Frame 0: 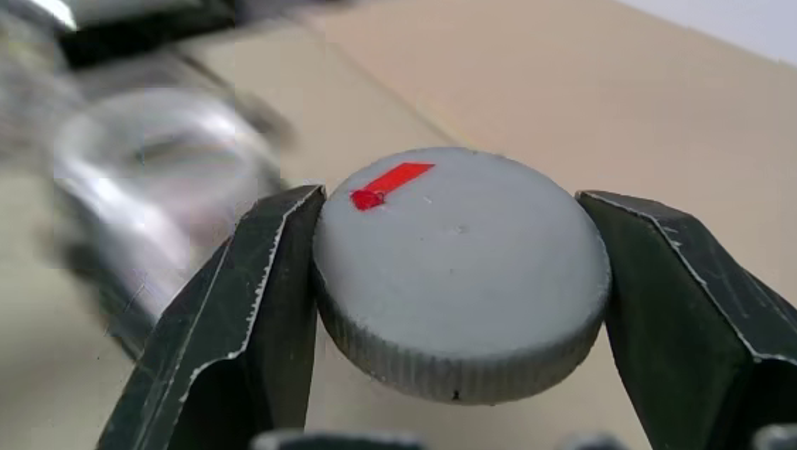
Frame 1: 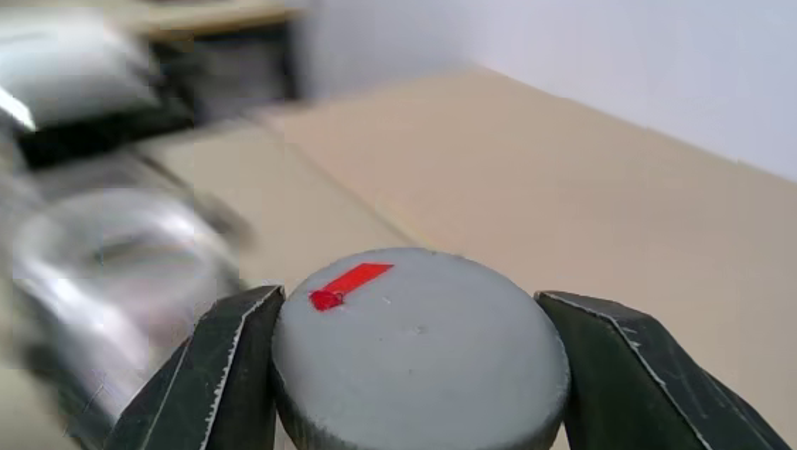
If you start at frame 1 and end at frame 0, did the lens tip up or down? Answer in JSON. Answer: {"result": "down"}
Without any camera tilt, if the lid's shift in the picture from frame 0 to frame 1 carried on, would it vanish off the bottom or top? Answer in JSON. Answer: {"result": "bottom"}
